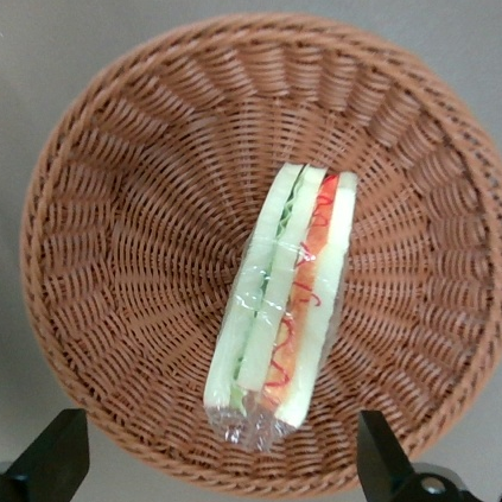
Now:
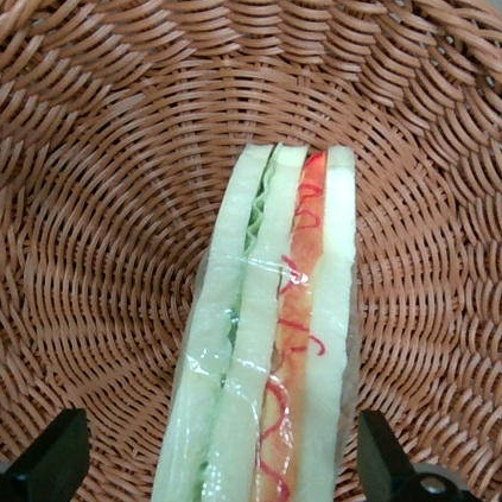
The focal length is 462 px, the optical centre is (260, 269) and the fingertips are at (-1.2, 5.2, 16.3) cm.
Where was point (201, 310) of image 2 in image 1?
[246, 269]
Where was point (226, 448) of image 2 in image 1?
[255, 349]
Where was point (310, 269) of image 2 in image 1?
[317, 253]
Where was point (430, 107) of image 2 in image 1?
[414, 152]
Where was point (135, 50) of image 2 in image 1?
[216, 88]
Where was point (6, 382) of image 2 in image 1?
[92, 309]
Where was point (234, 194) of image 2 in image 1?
[273, 196]
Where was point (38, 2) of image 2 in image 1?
[163, 60]
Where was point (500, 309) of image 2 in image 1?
[448, 298]
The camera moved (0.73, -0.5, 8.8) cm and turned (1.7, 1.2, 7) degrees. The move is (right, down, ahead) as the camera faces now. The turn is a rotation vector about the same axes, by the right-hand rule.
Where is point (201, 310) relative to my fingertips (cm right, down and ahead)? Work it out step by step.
Match in image 1: (246, 269)
Lens distortion: small
Without the rotation = (246, 269) rotated by (-1.7, -1.2, -7) degrees = (237, 285)
Shift in x = 237 - 201 = 36 px
Pixels from centre = 237 - 260 = -23 px
Depth = (focal length · move right - pixels from centre · move ahead) / shift = (462 · 0.73 - (-23) · 8.8) / 36 = (337.26 - (-202.4)) / 36 = 539.66 / 36 = 15.0 cm
Right of the camera = (x - centre x) · depth / focal length = (201 - 260) · 15.0 / 462 = -1.9 cm
Down from the camera = (y - centre y) · depth / focal length = (310 - 269) · 15.0 / 462 = 1.3 cm
From the fingertips = (right, down, depth) - fingertips = (-1.9, 1.3, 15.0) - (-1.2, 5.2, 16.3) = (-0.7, -3.9, -1.3) cm
Would the fingertips close on that exact spot? no
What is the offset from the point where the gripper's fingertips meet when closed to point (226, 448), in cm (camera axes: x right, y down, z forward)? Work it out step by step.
Match in image 1: (255, 349)
Lens distortion: small
Without the rotation = (255, 349) rotated by (-1.7, -1.2, -7) degrees = (256, 364)
Shift in y = 364 - 448 = -84 px
Pixels from centre = 364 - 269 = 95 px
Depth = (focal length · move down - pixels from centre · move ahead) / shift = (462 · (-0.5) - 95 · 8.8) / (-84) = (-231 - 836) / (-84) = -1067 / (-84) = 12.7 cm
Right of the camera = (x - centre x) · depth / focal length = (226 - 260) · 12.7 / 462 = -0.9 cm
Down from the camera = (y - centre y) · depth / focal length = (448 - 269) · 12.7 / 462 = 4.9 cm
From the fingertips = (right, down, depth) - fingertips = (-0.9, 4.9, 12.7) - (-1.2, 5.2, 16.3) = (0.3, -0.3, -3.6) cm
Would the fingertips close on that exact spot? maybe
